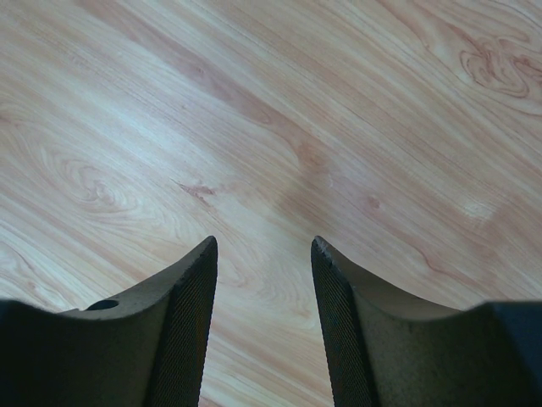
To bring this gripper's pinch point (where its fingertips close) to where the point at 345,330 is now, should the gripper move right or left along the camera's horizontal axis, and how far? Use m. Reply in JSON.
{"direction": "right", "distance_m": 0.022}

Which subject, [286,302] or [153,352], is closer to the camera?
[153,352]

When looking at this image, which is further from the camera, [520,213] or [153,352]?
[520,213]

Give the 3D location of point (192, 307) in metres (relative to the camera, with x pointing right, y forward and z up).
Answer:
(-0.022, 0.098, -0.031)

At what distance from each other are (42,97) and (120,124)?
0.05m

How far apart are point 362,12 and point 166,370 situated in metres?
0.20

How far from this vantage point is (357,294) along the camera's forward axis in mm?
83

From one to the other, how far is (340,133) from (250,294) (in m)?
0.12

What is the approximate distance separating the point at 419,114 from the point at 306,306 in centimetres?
14.4

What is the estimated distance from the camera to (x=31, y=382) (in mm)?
37

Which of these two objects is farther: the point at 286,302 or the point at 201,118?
the point at 286,302

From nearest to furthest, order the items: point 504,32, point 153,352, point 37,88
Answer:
1. point 153,352
2. point 504,32
3. point 37,88

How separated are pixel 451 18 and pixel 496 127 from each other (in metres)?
0.07

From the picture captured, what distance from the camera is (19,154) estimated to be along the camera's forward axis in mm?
213

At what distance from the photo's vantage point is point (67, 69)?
199 mm

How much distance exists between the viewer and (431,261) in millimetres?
215

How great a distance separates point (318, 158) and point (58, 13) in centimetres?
17.8

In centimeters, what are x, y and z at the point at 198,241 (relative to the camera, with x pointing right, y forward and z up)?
(-4.6, 22.0, -2.6)

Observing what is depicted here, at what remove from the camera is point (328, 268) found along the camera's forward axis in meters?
0.11

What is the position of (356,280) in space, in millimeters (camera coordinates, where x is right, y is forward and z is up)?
(26, 95, -23)

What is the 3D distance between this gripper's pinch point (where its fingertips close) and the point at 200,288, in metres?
0.05

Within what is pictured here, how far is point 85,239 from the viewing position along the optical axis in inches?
8.84

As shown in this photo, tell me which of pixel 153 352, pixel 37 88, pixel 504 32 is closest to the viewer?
pixel 153 352

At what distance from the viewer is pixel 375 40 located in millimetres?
187

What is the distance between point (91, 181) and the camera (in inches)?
8.45

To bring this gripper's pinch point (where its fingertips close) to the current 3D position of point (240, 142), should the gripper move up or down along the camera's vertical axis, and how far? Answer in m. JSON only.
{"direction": "up", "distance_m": 0.057}

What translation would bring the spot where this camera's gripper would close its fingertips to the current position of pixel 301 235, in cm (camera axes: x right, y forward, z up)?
(2.3, 6.6, -0.1)
